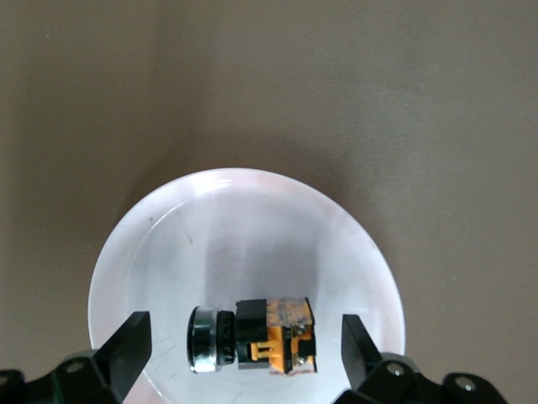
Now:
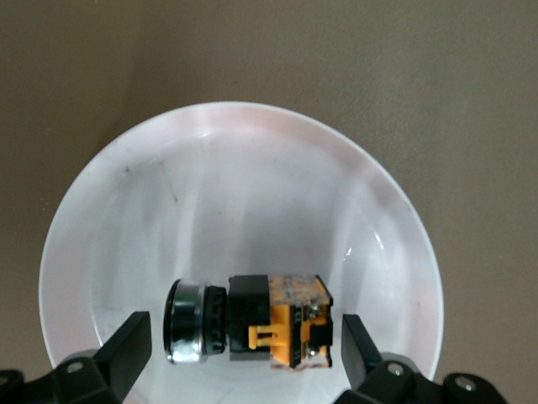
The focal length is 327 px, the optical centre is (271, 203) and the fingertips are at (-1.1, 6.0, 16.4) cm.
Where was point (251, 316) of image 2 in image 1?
[253, 335]
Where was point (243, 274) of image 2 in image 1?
[247, 299]
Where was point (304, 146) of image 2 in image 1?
[289, 197]
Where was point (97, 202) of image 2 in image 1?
[129, 246]
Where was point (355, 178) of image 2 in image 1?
[330, 222]
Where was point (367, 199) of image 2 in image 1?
[341, 237]
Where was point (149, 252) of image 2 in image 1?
[171, 283]
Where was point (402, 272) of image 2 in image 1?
[372, 293]
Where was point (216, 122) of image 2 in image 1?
[220, 181]
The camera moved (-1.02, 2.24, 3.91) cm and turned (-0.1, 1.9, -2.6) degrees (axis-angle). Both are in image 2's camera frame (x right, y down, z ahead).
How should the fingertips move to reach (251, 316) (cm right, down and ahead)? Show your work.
Same point in image 1: (253, 335)
Lens distortion: small
Corrected for the turn = (253, 335) rotated by (0.1, -1.9, 2.6) degrees = (236, 333)
Shift in y = 333 − 316 = 17 px
Pixels from centre = 333 − 203 = 130 px
Depth = (focal length × move down − pixels from centre × move ahead) ÷ shift = (327 × 2.24 − 130 × 3.91) ÷ 17 = (732.48 − 508.3) ÷ 17 = 224.18 ÷ 17 = 13.2 cm
Right of the camera = (x − centre x) × depth ÷ focal length = (251 − 271) × 13.2 ÷ 327 = -0.8 cm
Down from the camera = (y − centre y) × depth ÷ focal length = (316 − 203) × 13.2 ÷ 327 = 4.6 cm
Offset = (right, down, depth) − fingertips = (-0.8, 4.6, 13.2) − (-1.1, 6.0, 16.4) = (0.3, -1.4, -3.2) cm
If I closed now, would that point be between the fingertips? maybe
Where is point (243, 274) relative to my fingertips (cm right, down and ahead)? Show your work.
Same point in image 1: (247, 299)
Lens distortion: small
Corrected for the turn = (247, 299) rotated by (0.1, -1.9, 2.6) degrees = (232, 297)
Shift in y = 297 − 274 = 23 px
Pixels from centre = 297 − 203 = 94 px
Depth = (focal length × move down − pixels from centre × move ahead) ÷ shift = (327 × 2.24 − 94 × 3.91) ÷ 23 = (732.48 − 367.54) ÷ 23 = 364.94 ÷ 23 = 15.9 cm
Right of the camera = (x − centre x) × depth ÷ focal length = (243 − 271) × 15.9 ÷ 327 = -1.4 cm
Down from the camera = (y − centre y) × depth ÷ focal length = (274 − 203) × 15.9 ÷ 327 = 3.5 cm
Offset = (right, down, depth) − fingertips = (-1.4, 3.5, 15.9) − (-1.1, 6.0, 16.4) = (-0.3, -2.5, -0.5) cm
If I closed now, would that point be between the fingertips? no
